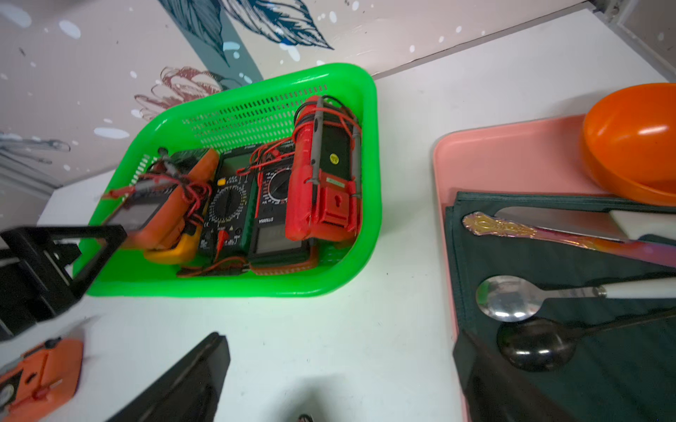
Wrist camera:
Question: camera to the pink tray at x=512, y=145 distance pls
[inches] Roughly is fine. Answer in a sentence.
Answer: That's 11 inches.

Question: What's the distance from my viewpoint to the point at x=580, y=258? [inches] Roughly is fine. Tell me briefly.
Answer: Looks like 9 inches.

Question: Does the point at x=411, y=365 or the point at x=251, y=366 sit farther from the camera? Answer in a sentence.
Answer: It's the point at x=251, y=366.

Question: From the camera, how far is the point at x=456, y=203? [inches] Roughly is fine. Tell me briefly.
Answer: Somewhere near 10 inches.

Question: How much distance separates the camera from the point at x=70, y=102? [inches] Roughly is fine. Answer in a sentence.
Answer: The point at x=70, y=102 sits about 18 inches away.

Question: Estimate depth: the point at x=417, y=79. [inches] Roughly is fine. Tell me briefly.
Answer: Estimated at 15 inches.

